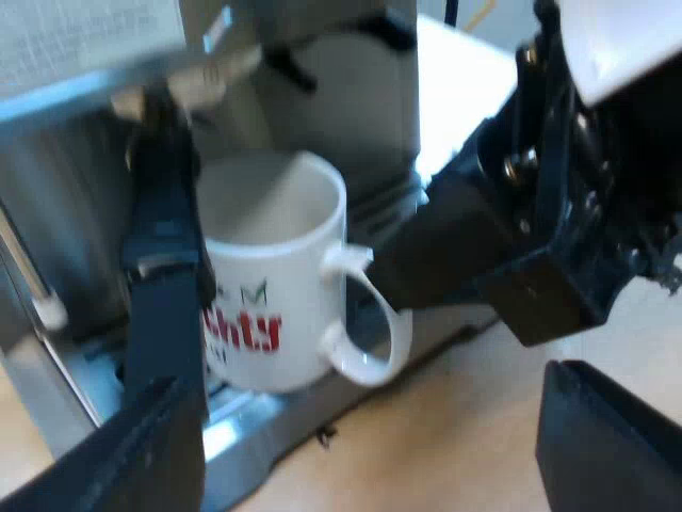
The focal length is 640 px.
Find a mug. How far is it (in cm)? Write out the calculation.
Position in the image: (271, 207)
Opposite edges: (300, 153), (310, 382)
Apparent size = √((310 − 300)² + (382 − 153)²) = 229 px
True size ≈ 11.7 cm
Depth = focal length × true size ÷ apparent size = 640 × 11.7 ÷ 229 = 32.7 cm
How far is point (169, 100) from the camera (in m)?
0.24
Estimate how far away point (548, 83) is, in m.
0.16
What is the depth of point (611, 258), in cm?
14.7
